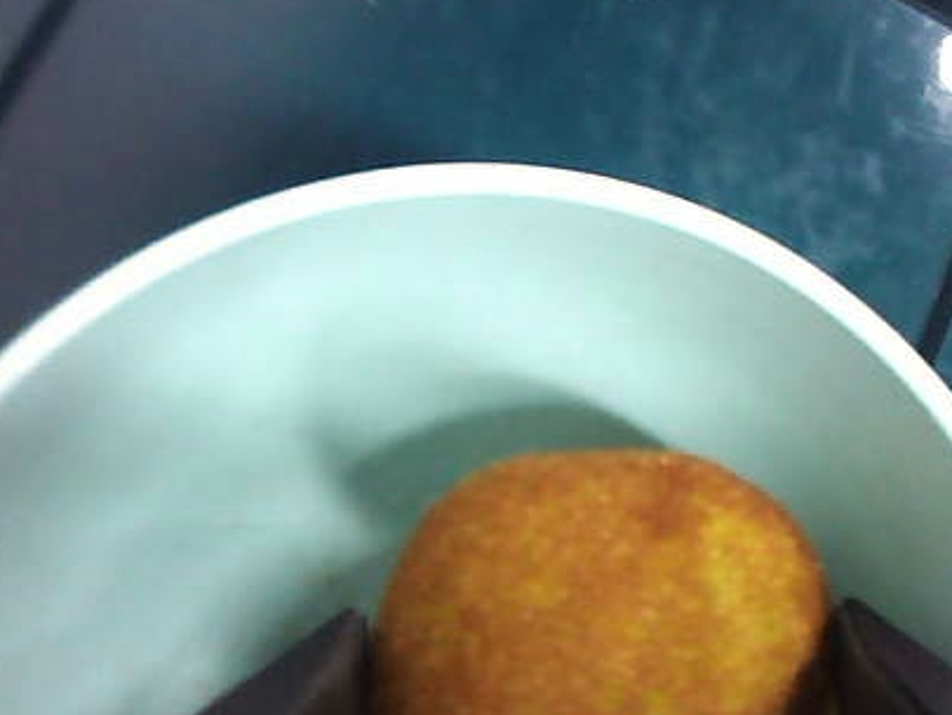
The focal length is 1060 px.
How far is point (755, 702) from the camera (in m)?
0.105
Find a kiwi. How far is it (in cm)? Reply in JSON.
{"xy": [586, 699], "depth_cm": 10.2}
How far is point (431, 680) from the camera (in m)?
0.108
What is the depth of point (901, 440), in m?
0.117
